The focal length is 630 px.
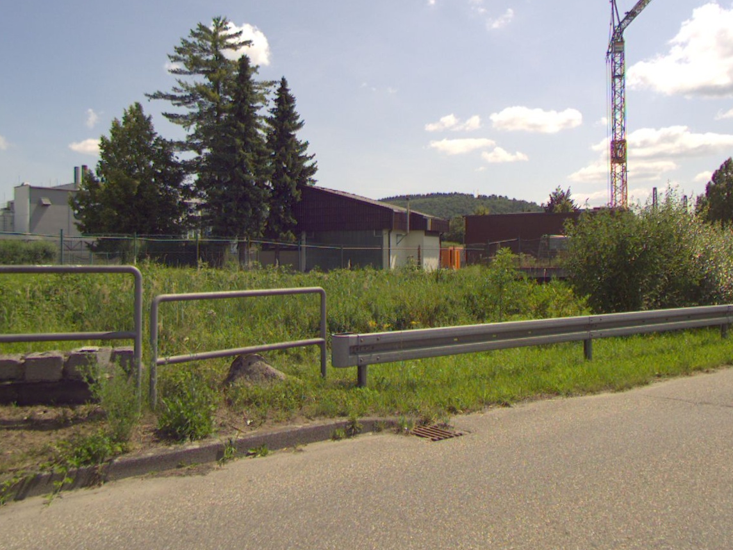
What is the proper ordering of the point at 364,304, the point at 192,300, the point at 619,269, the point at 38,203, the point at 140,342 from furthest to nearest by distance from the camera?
1. the point at 38,203
2. the point at 364,304
3. the point at 192,300
4. the point at 140,342
5. the point at 619,269

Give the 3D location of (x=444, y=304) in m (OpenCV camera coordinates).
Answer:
(2.81, 1.03, 23.46)

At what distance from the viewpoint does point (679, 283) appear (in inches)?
505

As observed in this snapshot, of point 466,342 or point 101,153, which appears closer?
point 466,342

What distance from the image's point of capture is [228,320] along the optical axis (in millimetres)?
18452

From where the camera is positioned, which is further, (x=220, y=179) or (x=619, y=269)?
(x=220, y=179)

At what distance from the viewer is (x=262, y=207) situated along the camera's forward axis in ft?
139

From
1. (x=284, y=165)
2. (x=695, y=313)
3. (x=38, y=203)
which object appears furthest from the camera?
(x=38, y=203)

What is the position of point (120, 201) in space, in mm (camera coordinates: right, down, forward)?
(-17359, -4967, 42974)

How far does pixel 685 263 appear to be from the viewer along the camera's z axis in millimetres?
12812

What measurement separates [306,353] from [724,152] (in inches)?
2663

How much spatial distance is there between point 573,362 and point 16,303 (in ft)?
46.4

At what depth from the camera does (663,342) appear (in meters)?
10.2

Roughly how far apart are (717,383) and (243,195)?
117 ft

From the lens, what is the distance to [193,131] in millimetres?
47507

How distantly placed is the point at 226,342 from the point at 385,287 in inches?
360

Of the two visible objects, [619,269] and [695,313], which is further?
[619,269]

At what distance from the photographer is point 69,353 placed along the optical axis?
47.7ft

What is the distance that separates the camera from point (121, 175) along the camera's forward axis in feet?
139

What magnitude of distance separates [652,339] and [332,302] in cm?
1172

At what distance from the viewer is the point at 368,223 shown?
41927 mm

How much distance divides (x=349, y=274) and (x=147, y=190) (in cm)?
2362

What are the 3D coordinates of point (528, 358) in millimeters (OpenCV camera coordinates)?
(2041, 1017, 8355)
